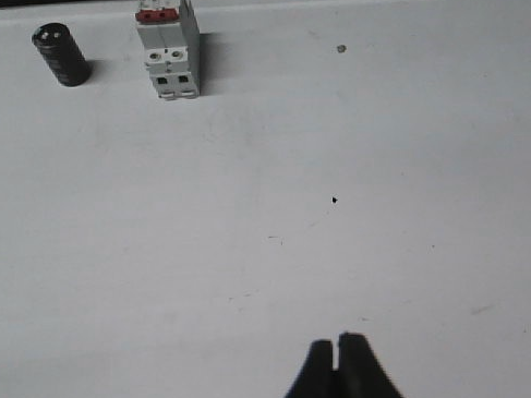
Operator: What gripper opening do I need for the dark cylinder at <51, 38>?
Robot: 2.8 cm.
